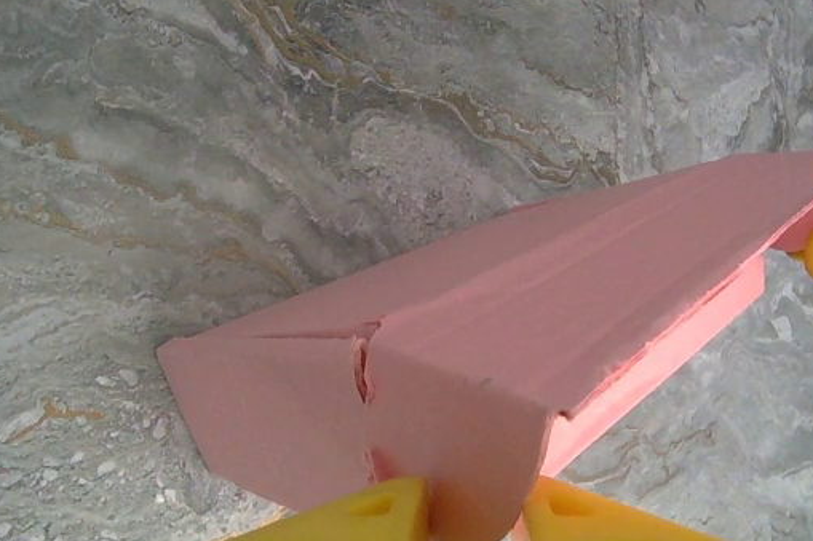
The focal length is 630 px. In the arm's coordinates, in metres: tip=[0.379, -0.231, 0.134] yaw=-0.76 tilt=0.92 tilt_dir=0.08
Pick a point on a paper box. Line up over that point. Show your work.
Paper box: pixel (580, 308)
Spot straight below the gripper: (451, 508)
Gap right in the image ≈ 0.026 m
Gap up in the image ≈ 0.033 m
Image right, in the arm's axes = (cos(yaw), sin(yaw)) = (cos(-0.76), sin(-0.76)) = (0.725, -0.689)
Image up, in the arm's axes = (-sin(yaw), cos(yaw)) = (0.689, 0.725)
Move = gap right × image right + gap up × image up = 0.026 × (0.725, -0.689) + 0.033 × (0.689, 0.725) = (0.042, 0.006) m
Goal = tip + move = (0.379, -0.231) + (0.042, 0.006) = (0.421, -0.225) m
Length of the move = √(0.042² + 0.006²) = 0.042 m
Lined up before moving (within 0.02 m)? 0.042 ≥ 0.02, so no
